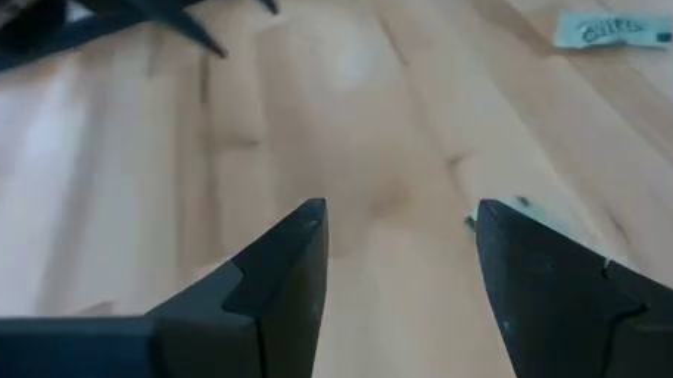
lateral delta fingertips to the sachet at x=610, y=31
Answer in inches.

right 5 inches

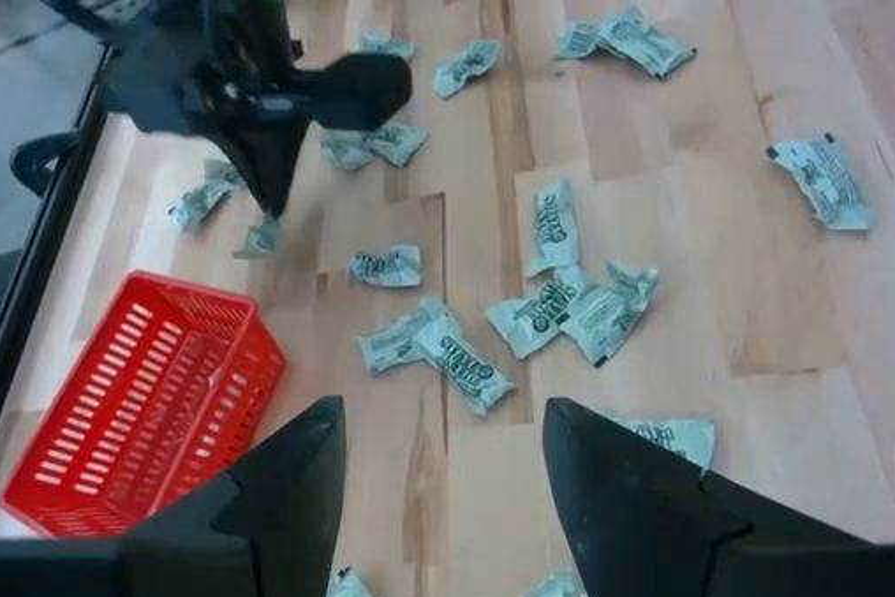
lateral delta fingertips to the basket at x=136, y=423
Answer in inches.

left 7 inches

